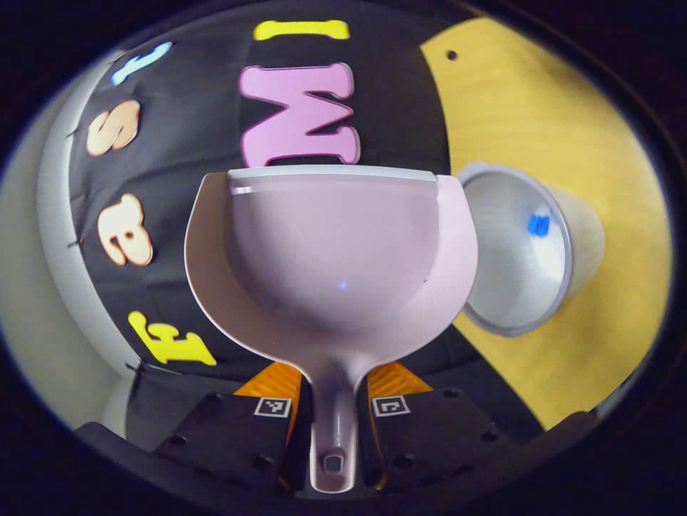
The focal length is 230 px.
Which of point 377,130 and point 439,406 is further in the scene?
point 377,130

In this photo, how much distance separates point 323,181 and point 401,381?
154 mm

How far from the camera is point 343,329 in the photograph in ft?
0.474

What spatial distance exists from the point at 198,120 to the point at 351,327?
1.807ft

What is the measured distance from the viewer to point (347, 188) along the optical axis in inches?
6.36

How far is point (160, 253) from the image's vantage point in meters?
0.457

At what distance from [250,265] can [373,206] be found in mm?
101

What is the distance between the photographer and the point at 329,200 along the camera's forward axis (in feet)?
0.527

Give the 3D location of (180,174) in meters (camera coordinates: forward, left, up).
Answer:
(0.393, 0.367, 0.220)

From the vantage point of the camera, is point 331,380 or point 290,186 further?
point 290,186

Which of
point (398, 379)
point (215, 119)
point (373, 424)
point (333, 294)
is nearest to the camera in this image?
point (373, 424)

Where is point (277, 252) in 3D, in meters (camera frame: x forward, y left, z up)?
(0.157, 0.047, 0.004)

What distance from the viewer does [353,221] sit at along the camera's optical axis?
0.528 ft

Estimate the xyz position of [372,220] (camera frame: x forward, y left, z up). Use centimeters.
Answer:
(16.2, -2.1, 3.1)

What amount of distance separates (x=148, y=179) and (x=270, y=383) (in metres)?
0.587

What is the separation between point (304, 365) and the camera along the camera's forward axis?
0.106m

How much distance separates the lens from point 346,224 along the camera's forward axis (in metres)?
0.161

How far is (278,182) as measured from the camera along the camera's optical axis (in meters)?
0.158

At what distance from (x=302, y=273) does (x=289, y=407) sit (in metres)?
0.103

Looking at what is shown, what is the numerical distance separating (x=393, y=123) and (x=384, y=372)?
1.722ft

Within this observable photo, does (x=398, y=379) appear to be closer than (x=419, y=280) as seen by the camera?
Yes

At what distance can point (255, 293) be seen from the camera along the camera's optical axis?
14.9 cm

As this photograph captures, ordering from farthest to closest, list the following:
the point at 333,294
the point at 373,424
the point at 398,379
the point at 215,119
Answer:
1. the point at 215,119
2. the point at 333,294
3. the point at 398,379
4. the point at 373,424
